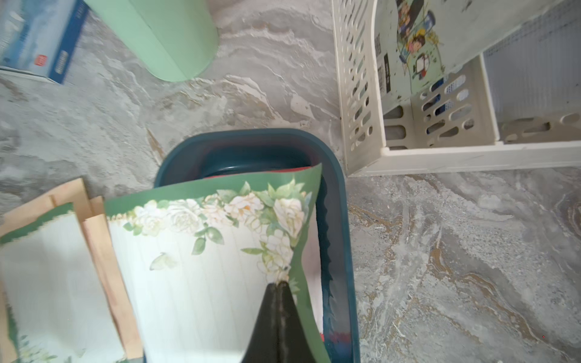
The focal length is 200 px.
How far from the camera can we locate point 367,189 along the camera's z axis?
236mm

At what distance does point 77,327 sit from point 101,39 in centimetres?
33.8

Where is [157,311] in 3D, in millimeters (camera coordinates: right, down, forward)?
(-64, 66, 108)

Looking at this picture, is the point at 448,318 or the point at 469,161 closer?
the point at 469,161

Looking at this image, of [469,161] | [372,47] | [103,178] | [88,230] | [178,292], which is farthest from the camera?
[103,178]

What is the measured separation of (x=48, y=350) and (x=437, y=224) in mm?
437

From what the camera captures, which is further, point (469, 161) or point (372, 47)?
point (469, 161)

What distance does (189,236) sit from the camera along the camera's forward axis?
0.101m

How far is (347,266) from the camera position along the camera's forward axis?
16.4cm

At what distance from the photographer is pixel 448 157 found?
16.3 centimetres

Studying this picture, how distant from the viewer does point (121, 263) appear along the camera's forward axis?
0.366ft

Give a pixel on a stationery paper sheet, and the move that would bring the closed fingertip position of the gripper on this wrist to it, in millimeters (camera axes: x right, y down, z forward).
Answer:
(194,276), offset (-43, -5, 7)

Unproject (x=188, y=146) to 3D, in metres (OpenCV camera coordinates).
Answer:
(-0.082, -0.028, 0.185)

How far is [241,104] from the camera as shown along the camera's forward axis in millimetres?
260

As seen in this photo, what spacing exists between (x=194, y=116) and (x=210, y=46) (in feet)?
0.275

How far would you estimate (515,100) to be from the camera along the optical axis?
7.42 inches

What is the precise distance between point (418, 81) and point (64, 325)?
15.94 inches

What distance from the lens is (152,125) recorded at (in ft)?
0.858
